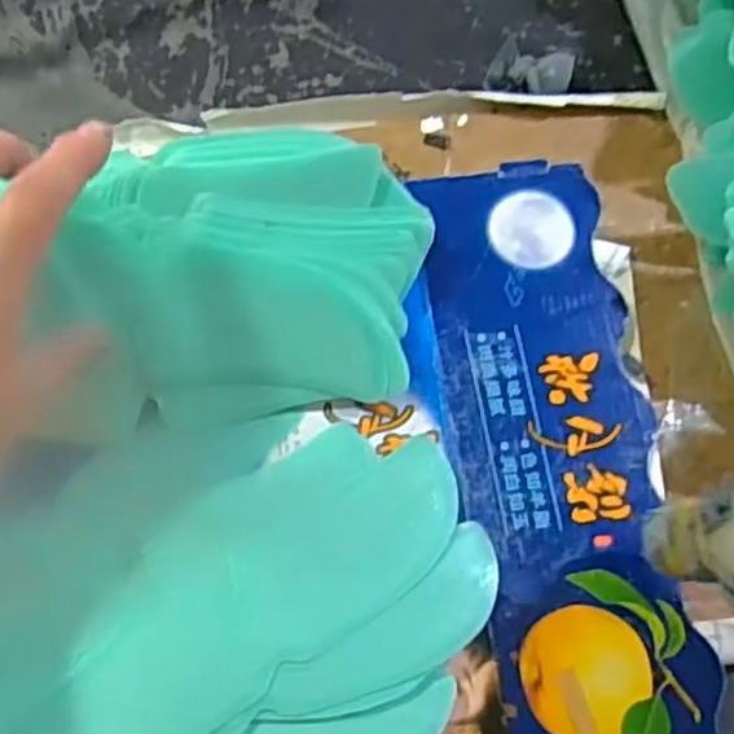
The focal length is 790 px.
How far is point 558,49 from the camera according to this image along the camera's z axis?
0.49 meters

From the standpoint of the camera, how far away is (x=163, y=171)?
0.37 m

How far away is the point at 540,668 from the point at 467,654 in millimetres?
31

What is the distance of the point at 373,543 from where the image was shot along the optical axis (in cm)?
34.3

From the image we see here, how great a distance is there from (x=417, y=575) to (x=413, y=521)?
2.6 cm

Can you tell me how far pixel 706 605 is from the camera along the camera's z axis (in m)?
0.37

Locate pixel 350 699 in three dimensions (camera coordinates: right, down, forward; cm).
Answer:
(-0.7, 13.8, 31.0)

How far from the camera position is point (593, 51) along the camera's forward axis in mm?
500

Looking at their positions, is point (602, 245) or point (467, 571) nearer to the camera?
point (467, 571)

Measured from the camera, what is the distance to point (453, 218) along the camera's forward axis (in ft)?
1.39

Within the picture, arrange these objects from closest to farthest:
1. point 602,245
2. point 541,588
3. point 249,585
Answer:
point 249,585, point 541,588, point 602,245

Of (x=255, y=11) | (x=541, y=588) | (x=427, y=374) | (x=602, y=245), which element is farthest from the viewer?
(x=255, y=11)

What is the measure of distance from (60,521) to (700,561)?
262 millimetres

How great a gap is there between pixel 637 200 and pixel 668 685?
0.24 m

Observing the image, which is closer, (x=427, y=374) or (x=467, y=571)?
(x=467, y=571)

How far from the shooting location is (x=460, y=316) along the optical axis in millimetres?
405

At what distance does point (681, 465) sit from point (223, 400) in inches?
8.62

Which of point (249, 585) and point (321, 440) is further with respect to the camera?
point (321, 440)

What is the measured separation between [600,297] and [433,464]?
0.12m

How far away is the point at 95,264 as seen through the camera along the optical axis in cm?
34.0

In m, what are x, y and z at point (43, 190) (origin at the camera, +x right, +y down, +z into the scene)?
(-0.116, -0.061, 0.277)

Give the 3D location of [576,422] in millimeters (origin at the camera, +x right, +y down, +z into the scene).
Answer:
(96, 30, 392)

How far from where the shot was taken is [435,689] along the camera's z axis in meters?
0.32
